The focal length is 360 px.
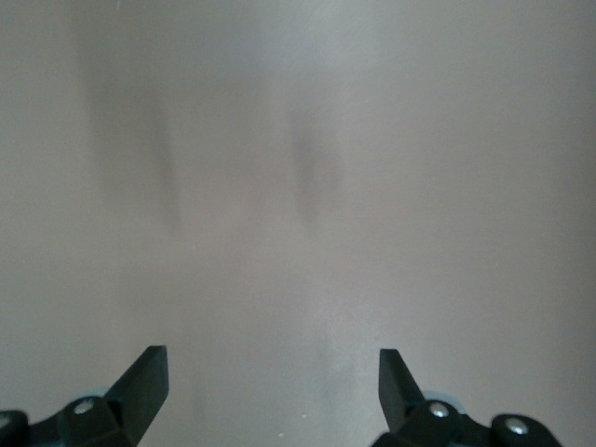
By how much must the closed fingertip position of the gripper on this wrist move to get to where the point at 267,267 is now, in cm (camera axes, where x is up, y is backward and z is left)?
(2.9, -9.2, 1.2)

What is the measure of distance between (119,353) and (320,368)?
14.6 cm

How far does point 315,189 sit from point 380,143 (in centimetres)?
5.5

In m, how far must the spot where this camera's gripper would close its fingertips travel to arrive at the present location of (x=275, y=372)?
0.11

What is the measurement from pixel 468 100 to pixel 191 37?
194 millimetres

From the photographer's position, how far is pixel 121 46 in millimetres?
235

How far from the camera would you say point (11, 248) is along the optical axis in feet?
0.80

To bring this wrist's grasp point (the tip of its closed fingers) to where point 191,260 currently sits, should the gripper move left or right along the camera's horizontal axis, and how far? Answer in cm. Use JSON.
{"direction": "left", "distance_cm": 6.6}

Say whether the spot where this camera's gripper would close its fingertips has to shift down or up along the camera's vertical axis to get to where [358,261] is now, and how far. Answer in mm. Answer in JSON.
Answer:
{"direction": "up", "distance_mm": 34}

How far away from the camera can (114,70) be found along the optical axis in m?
0.24

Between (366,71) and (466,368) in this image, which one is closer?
(366,71)

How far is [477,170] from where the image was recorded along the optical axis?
0.838 ft

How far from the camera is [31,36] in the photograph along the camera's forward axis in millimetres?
232

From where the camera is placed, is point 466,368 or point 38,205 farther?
point 466,368

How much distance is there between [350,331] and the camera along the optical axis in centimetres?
26.4

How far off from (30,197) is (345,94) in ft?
0.74

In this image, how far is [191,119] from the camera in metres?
0.24

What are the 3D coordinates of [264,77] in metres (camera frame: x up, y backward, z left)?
(0.099, -0.242, 0.024)

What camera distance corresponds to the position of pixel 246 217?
25.1 centimetres

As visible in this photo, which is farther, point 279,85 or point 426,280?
point 426,280

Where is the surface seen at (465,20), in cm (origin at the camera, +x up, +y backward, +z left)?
(14.0, -24.3, -11.2)

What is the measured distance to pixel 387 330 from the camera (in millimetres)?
265

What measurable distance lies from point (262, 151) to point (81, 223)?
13.4cm

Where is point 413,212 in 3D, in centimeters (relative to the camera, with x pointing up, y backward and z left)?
(0.9, -25.7, -8.0)

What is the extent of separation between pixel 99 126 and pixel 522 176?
11.71 inches
